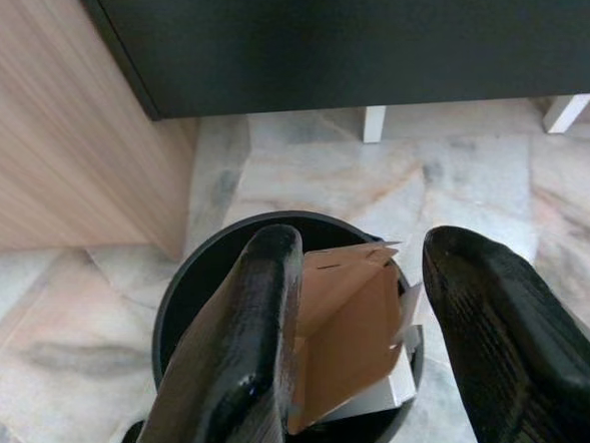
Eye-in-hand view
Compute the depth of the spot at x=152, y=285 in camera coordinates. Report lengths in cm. Approximately 77.1 cm.
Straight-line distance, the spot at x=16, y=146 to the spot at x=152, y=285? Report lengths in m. Around 0.395 m.
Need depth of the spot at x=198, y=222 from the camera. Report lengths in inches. Close to 32.5 in.
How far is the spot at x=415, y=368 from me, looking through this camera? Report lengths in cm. 40.2 cm or so.
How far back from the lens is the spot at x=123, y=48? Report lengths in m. 0.514 m from the camera.
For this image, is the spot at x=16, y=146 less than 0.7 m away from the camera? Yes.
